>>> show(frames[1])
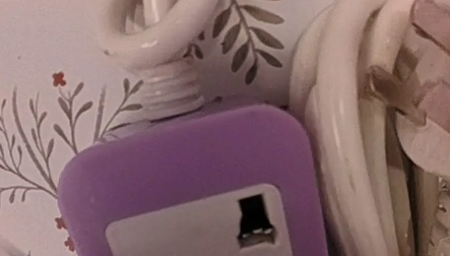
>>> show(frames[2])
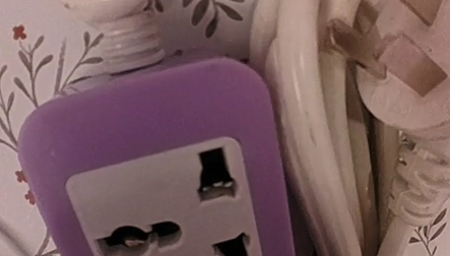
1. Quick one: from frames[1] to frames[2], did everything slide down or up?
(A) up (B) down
A
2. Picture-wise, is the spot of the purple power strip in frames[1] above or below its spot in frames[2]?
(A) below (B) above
A
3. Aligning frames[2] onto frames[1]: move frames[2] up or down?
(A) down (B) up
A
